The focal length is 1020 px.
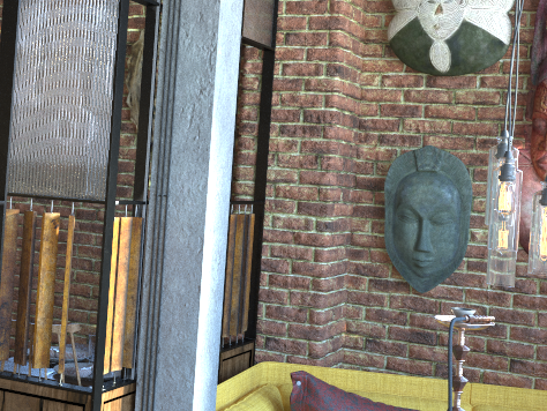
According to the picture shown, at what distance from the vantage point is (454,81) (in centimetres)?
455

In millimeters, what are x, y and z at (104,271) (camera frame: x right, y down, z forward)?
(-523, 208, 3138)

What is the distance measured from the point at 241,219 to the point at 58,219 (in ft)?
3.78

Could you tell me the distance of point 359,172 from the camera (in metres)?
4.69

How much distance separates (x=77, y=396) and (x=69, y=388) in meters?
0.04

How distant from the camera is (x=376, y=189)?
4673 mm

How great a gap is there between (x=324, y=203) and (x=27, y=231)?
1.52 m

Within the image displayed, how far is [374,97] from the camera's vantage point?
467 centimetres

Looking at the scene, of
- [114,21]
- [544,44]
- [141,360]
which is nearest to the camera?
[114,21]

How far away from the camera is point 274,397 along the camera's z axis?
13.5 ft

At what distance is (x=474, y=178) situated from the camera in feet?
14.9

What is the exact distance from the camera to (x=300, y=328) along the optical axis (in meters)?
4.41

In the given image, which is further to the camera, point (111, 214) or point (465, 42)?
point (465, 42)

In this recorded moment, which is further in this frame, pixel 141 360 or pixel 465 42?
pixel 465 42

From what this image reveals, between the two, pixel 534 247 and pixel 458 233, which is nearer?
pixel 534 247

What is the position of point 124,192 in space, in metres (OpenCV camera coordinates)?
(-0.75, -0.07, 5.09)

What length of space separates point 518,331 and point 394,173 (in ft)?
2.71

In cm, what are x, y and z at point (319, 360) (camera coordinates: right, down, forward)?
(18, 65, 440)

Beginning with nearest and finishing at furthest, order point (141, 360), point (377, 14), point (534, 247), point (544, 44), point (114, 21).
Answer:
1. point (534, 247)
2. point (114, 21)
3. point (141, 360)
4. point (544, 44)
5. point (377, 14)

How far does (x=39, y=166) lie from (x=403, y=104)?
195 centimetres

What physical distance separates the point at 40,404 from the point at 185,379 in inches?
18.6

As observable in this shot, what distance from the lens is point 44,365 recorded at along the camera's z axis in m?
3.24

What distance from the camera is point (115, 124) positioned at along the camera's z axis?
3.13 meters
